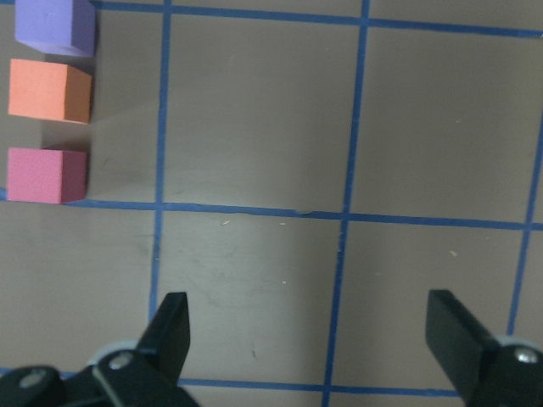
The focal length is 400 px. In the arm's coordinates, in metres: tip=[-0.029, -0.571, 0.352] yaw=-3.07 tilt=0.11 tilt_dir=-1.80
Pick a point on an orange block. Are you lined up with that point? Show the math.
Orange block: at (47, 91)
Going straight down, the gripper lands at: (285, 205)
Offset right in the picture ≈ -0.257 m
Offset up in the picture ≈ 0.137 m
Picture right, in the arm's axes = (cos(yaw), sin(yaw)) = (cos(-3.07), sin(-3.07)) = (-0.997, -0.072)
Picture up, in the arm's axes = (-sin(yaw), cos(yaw)) = (0.072, -0.997)
Move = offset right * picture right + offset up * picture up = -0.257 * (-0.997, -0.072) + 0.137 * (0.072, -0.997) = (0.266, -0.118) m
Target = tip + move = (-0.029, -0.571) + (0.266, -0.118) = (0.237, -0.689) m
Distance to move = sqrt(0.266^2 + (-0.118)^2) = 0.291 m
Lined up (within 0.02 m)? 0.291 >= 0.02, so no
